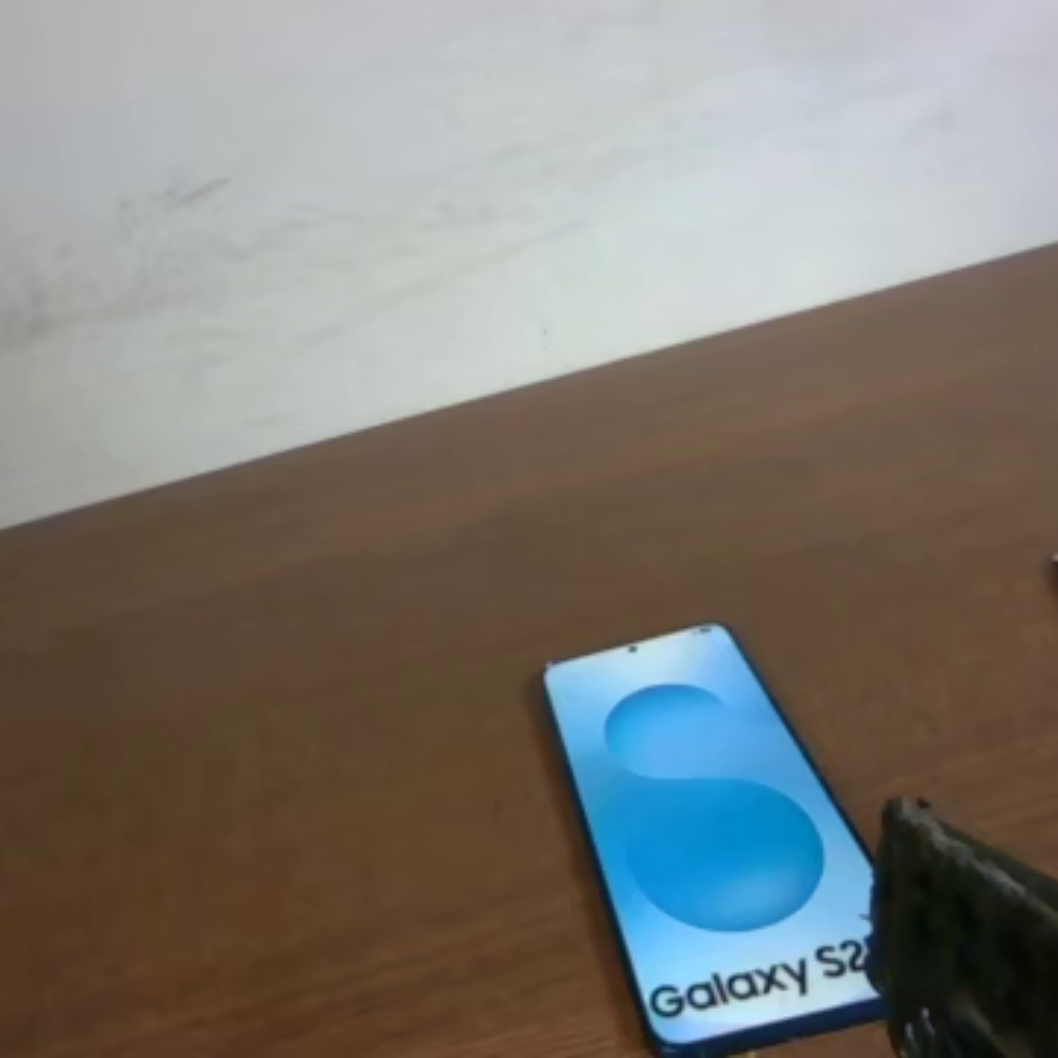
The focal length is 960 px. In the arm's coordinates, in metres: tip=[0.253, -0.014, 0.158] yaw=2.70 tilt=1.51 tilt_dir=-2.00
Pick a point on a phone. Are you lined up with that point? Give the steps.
Phone: pixel (724, 839)
Going straight down, the gripper lands: below the picture
Offset right in the picture ≈ 0.054 m
Offset up in the picture ≈ 0.137 m
Picture right, in the arm's axes = (cos(yaw), sin(yaw)) = (cos(2.70), sin(2.70)) = (-0.904, 0.427)
Picture up, in the arm's axes = (-sin(yaw), cos(yaw)) = (-0.427, -0.904)
Move = offset right * picture right + offset up * picture up = 0.054 * (-0.904, 0.427) + 0.137 * (-0.427, -0.904) = (-0.107, -0.101) m
Goal = tip + move = (0.253, -0.014) + (-0.107, -0.101) = (0.146, -0.115) m
Length of the move = sqrt((-0.107)^2 + (-0.101)^2) = 0.147 m
Lined up (within 0.02 m)? 0.147 >= 0.02, so no
